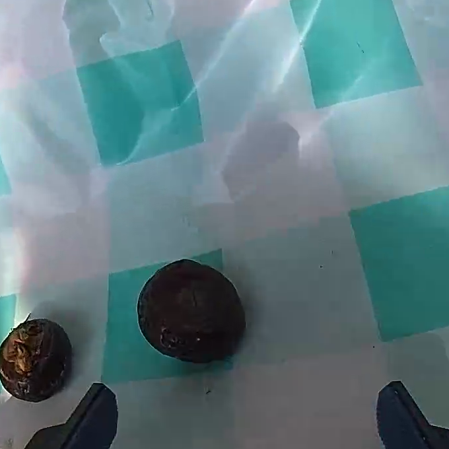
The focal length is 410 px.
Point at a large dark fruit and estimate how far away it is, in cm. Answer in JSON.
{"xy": [190, 319], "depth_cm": 14.2}
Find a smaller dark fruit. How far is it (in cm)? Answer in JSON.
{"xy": [34, 358], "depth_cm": 14.6}
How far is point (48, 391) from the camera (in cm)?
15.0
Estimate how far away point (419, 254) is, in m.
0.150
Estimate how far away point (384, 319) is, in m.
0.145
